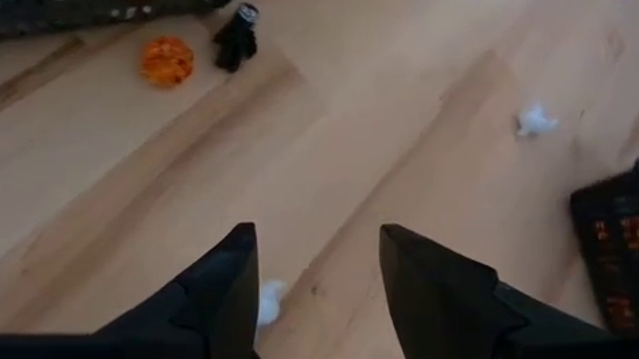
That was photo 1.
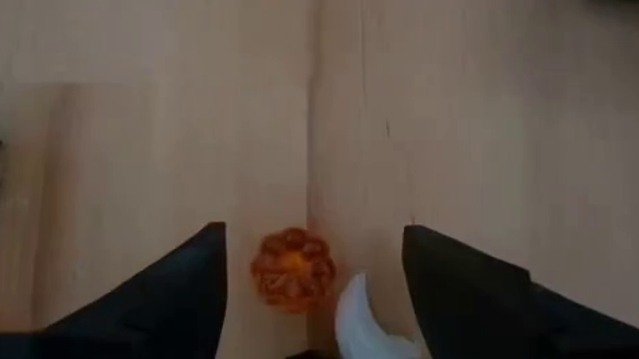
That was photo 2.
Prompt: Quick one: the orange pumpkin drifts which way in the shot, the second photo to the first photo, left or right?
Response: left

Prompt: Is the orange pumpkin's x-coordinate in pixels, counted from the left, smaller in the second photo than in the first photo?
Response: no

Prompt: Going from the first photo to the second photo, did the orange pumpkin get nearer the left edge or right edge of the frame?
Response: right edge

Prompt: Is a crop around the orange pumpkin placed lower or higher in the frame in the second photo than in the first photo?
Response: lower

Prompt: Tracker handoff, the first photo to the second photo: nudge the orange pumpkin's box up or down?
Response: down

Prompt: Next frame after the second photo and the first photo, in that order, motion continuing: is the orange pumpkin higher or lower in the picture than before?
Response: higher

